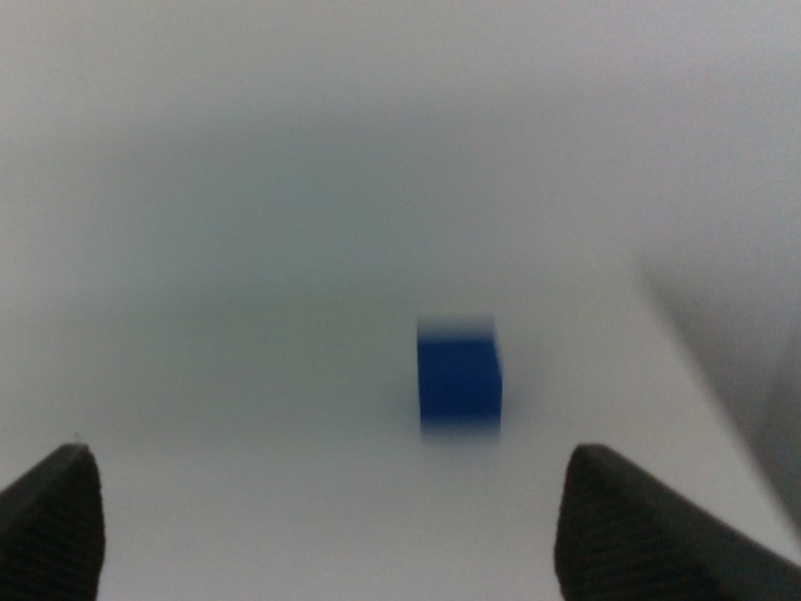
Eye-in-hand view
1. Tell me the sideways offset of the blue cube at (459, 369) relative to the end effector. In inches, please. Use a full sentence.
For the fingers to line up with the blue cube at (459, 369), the hand should shift 3.7in to the right.
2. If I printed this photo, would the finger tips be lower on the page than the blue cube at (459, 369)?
Yes.
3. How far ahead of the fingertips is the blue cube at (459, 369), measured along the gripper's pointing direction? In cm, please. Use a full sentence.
The forward offset of the blue cube at (459, 369) from the gripper's fingertips along the gripper's pointing direction is 30.9cm.
